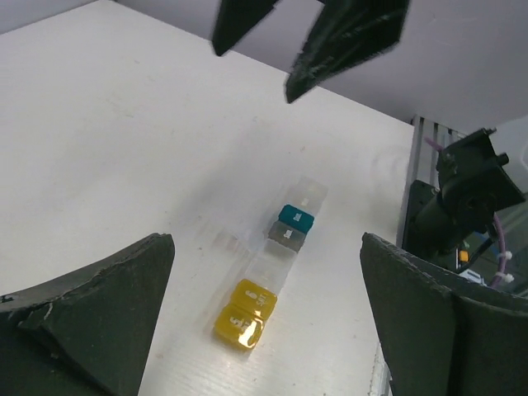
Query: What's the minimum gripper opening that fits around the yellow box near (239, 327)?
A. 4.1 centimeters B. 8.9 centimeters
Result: A
